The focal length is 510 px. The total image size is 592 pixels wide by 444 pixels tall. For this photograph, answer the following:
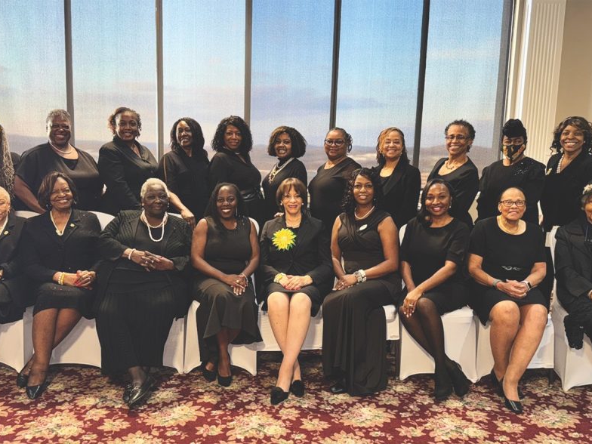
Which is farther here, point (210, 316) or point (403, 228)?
point (403, 228)

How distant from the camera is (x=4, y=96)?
5.59 m

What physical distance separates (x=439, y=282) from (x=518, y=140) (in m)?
1.15

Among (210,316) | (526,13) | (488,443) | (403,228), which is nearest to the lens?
(488,443)

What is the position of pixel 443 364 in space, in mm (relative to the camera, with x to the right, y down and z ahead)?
(836, 809, 2921)

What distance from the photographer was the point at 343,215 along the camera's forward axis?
3276 mm

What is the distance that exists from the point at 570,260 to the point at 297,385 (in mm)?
1773

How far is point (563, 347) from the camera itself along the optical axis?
9.97 ft

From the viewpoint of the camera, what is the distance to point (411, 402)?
2806 millimetres

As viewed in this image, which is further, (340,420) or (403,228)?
(403,228)

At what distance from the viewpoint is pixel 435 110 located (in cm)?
638

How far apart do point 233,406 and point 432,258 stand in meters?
1.45

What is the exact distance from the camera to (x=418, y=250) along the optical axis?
124 inches

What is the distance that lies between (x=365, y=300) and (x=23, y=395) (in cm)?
198

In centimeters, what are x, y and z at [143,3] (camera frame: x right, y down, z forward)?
(-178, -254, 579)

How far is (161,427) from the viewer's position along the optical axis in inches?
95.0

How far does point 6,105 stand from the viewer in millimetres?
5622

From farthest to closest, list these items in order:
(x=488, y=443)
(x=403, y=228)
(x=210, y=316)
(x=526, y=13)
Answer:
(x=526, y=13)
(x=403, y=228)
(x=210, y=316)
(x=488, y=443)

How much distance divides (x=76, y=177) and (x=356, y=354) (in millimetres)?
2151

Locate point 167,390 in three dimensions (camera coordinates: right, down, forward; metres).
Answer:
(-0.73, 0.95, 2.83)

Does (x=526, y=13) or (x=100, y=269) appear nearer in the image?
(x=100, y=269)

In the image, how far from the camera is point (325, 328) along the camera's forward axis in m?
2.96

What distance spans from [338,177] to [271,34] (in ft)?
10.7
